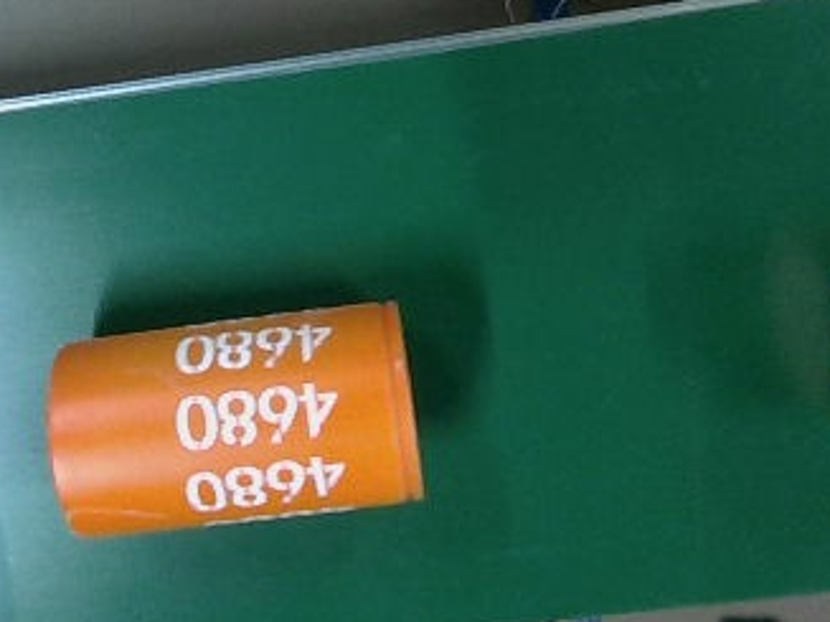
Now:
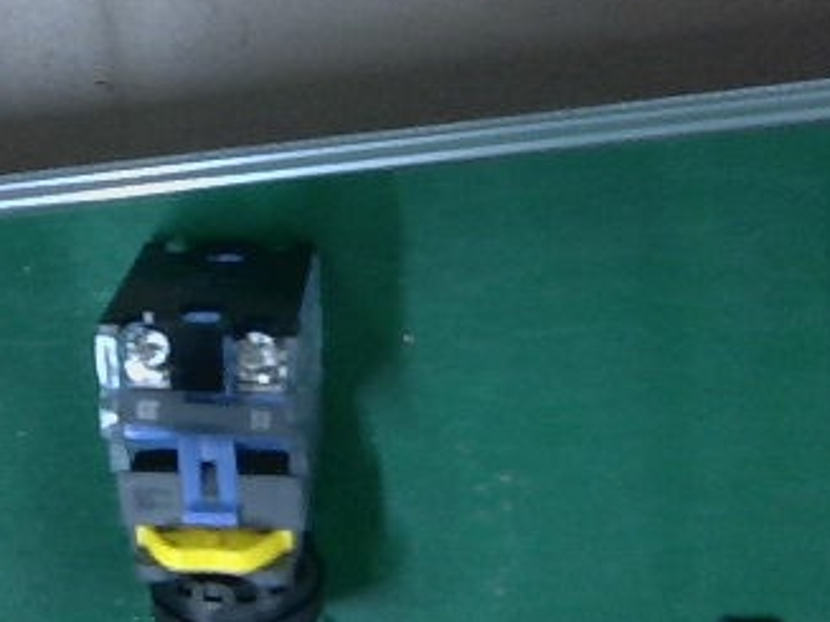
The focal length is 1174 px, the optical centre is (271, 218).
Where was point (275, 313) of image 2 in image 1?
moved
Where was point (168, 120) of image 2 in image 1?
out of view
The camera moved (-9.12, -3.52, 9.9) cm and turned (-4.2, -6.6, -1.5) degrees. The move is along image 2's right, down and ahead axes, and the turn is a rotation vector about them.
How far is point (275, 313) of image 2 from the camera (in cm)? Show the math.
Match in image 1: it moved, so can't triangulate
Estimated depth ≈ 20.0 cm
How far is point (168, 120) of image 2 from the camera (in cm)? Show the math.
Match in image 1: out of view, so can't triangulate
Estimated depth ≈ 26.6 cm
